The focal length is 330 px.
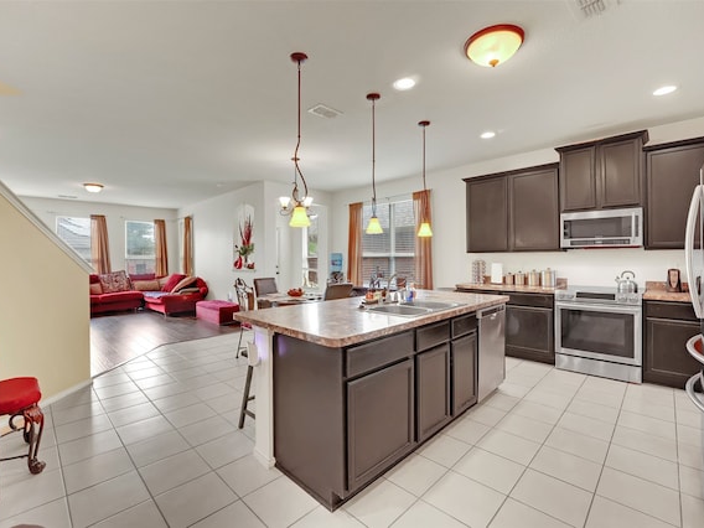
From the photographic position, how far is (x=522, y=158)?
4811mm

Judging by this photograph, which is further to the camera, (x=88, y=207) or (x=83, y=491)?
(x=88, y=207)

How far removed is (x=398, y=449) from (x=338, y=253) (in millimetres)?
5536

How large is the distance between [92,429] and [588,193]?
17.6 feet

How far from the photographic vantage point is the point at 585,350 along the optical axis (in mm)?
3729

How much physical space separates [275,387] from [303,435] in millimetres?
350

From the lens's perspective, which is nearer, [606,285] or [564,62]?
[564,62]

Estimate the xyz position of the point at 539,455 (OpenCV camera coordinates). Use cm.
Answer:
(126, 128, 224)

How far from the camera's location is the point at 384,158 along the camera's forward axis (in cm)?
491

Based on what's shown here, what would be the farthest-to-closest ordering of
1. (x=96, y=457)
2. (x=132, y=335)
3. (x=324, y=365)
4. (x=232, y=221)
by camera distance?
1. (x=232, y=221)
2. (x=132, y=335)
3. (x=96, y=457)
4. (x=324, y=365)

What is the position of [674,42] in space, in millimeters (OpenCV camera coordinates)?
(2206, -1515, 2304)

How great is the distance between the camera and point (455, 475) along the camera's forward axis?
2.03 m

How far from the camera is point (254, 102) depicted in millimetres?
3102

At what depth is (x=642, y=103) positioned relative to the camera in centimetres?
323

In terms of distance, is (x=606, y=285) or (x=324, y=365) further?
(x=606, y=285)

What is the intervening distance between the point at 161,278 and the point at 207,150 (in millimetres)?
6257

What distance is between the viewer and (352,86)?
9.27ft

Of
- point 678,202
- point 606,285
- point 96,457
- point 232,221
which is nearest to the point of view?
point 96,457

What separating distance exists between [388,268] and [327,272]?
5.07ft

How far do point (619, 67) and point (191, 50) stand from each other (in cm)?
321

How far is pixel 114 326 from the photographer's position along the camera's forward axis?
21.3 feet

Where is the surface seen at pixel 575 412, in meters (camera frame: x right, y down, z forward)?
(1.91, 1.26, 2.86)

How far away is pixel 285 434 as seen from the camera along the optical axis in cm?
205
